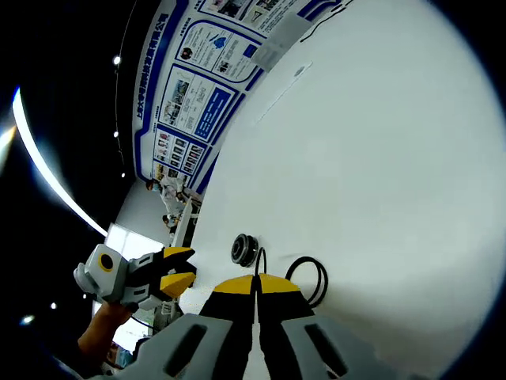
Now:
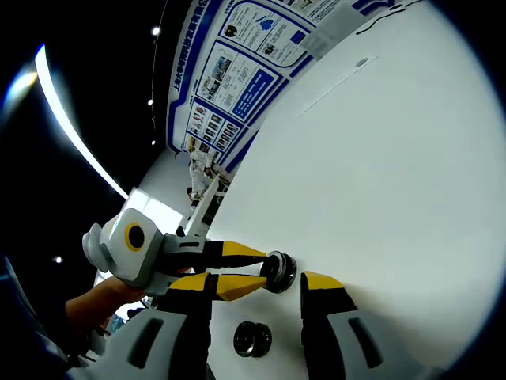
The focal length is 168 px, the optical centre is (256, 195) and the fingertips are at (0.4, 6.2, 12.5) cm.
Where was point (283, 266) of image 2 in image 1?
[246, 244]
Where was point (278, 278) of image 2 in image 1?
[244, 253]
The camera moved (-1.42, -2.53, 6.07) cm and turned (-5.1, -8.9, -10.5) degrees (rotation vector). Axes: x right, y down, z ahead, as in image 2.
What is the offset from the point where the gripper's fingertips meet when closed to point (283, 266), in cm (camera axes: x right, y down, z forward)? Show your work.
Same point in image 1: (246, 244)
Lens distortion: too large to triangulate
Depth by eye: about 14.4 cm
Right of the camera: about 2.5 cm
Down from the camera: about 6.6 cm
Offset = (right, down, depth) - fingertips = (2.5, 6.6, 14.4) - (0.4, 6.2, 12.5) = (2.1, 0.4, 1.9) cm
Would the fingertips close on that exact spot? no
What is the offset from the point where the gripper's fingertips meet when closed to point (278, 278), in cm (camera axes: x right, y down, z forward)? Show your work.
Same point in image 1: (244, 253)
Lens distortion: too large to triangulate
Depth by eye: about 14.1 cm
Right of the camera: about 2.1 cm
Down from the camera: about 7.6 cm
Offset = (right, down, depth) - fingertips = (2.1, 7.6, 14.1) - (0.4, 6.2, 12.5) = (1.7, 1.4, 1.6) cm
Would the fingertips close on that exact spot? no
